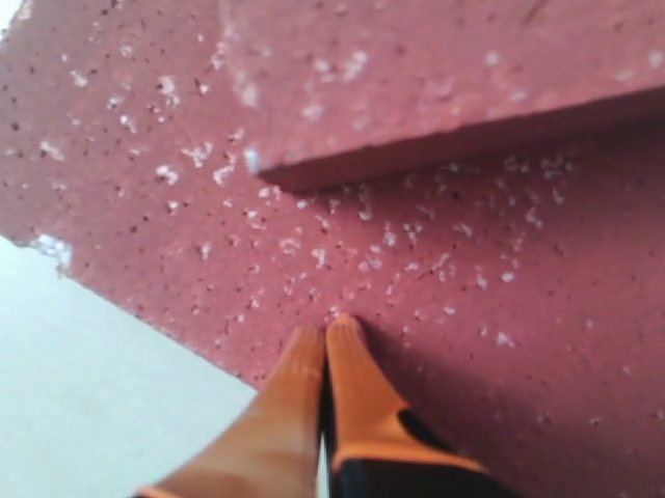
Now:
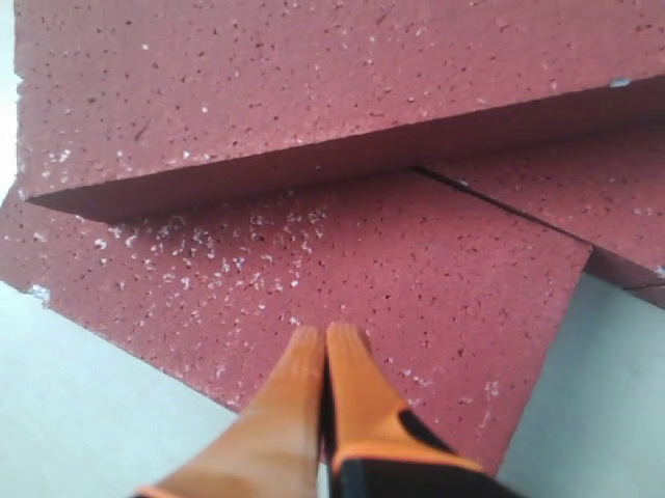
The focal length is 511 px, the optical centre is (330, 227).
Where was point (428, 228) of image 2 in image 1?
out of view
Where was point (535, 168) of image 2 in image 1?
out of view
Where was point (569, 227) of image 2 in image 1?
out of view
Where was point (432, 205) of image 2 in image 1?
out of view
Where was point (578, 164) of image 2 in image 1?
out of view
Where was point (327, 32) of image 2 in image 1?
out of view
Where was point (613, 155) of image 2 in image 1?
out of view
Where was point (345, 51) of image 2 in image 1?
out of view
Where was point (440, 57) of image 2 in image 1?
out of view
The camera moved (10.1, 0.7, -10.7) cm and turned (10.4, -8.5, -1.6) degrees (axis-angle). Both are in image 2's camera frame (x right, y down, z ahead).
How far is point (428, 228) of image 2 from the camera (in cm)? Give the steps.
Same point in image 1: out of view, so can't triangulate
Estimated depth ≈ 20.2 cm
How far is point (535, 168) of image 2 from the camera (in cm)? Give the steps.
Same point in image 1: out of view, so can't triangulate
Estimated depth ≈ 19.9 cm
